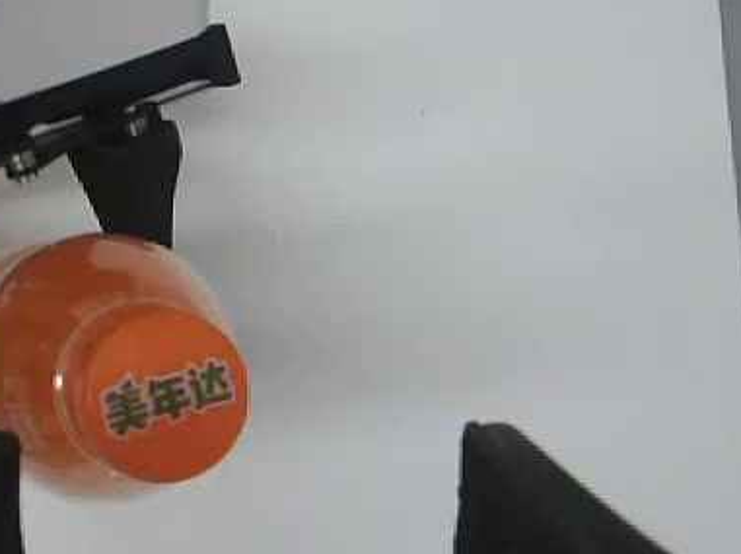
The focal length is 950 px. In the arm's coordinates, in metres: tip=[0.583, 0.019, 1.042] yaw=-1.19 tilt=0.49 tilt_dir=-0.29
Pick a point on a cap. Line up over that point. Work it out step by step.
Cap: pixel (170, 395)
Where the gripper would land: (166, 442)
Error right in the image ~ 0.001 m
Error up in the image ~ 0.008 m
Image right, in the arm's axes = (cos(yaw), sin(yaw)) = (cos(-1.19), sin(-1.19)) = (0.372, -0.928)
Image up, in the arm's axes = (-sin(yaw), cos(yaw)) = (0.928, 0.372)
Move = error right * image right + error up * image up = 0.001 * (0.372, -0.928) + 0.008 * (0.928, 0.372) = (0.008, 0.002) m
Goal = tip + move = (0.583, 0.019) + (0.008, 0.002) = (0.591, 0.021) m
Length of the move = sqrt(0.008**2 + 0.002**2) = 0.008 m
Lined up before the move (within 0.02 m)? 0.008 < 0.02, so yes
